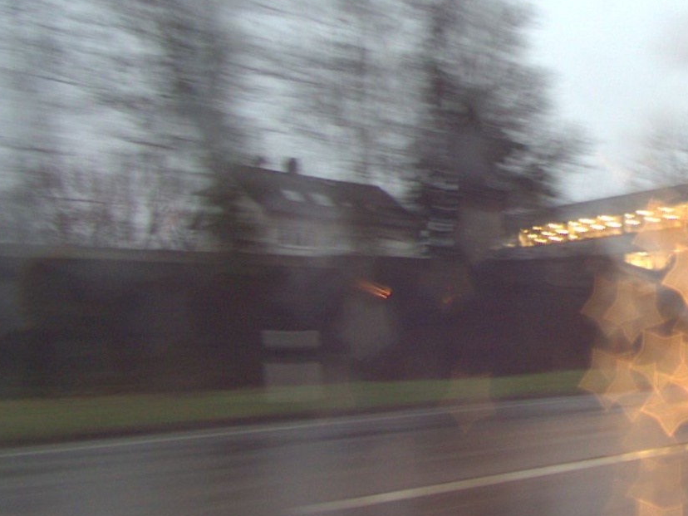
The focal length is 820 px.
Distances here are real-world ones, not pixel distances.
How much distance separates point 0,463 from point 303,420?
12.5 ft

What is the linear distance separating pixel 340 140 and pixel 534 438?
1033cm

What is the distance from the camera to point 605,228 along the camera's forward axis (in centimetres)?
2609

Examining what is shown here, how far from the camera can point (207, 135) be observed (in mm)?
16760

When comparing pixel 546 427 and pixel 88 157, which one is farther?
pixel 88 157

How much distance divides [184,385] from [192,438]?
5771 mm

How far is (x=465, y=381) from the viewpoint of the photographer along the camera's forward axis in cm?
1657

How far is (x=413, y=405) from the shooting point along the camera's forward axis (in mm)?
12868

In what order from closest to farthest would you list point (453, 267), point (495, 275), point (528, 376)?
point (528, 376) → point (495, 275) → point (453, 267)

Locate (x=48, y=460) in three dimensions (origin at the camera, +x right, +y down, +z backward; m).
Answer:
(-2.85, 1.95, -8.81)

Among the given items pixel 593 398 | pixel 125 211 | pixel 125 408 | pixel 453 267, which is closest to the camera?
pixel 125 408

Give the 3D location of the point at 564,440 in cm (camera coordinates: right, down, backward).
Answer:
(253, 203, -916)

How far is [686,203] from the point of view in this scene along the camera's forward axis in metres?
31.4

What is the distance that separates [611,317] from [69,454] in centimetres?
1869

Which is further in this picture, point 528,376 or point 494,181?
point 494,181

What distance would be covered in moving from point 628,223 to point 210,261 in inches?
664

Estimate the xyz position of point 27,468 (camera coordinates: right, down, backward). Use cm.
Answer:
(-294, 194, -851)

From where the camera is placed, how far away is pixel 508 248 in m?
22.3

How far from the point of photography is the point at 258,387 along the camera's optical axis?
1552 cm

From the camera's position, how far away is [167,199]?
19.5 m

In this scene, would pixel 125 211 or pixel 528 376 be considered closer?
pixel 528 376

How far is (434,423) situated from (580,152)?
14.3 meters

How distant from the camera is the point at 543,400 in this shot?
13195mm
